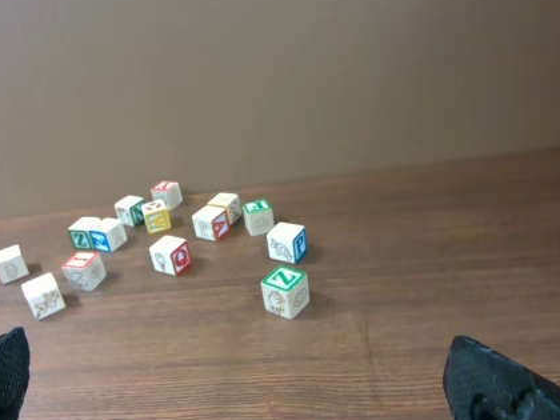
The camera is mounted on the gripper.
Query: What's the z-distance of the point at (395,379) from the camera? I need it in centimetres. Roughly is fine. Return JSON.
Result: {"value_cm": 32}
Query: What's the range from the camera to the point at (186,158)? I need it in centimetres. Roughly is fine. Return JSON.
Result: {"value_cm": 62}
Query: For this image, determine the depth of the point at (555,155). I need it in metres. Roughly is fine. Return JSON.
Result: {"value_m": 0.61}
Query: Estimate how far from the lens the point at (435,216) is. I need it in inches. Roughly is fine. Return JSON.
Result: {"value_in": 20}
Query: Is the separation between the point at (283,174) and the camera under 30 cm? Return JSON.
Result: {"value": false}
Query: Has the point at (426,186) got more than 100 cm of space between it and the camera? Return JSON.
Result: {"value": false}
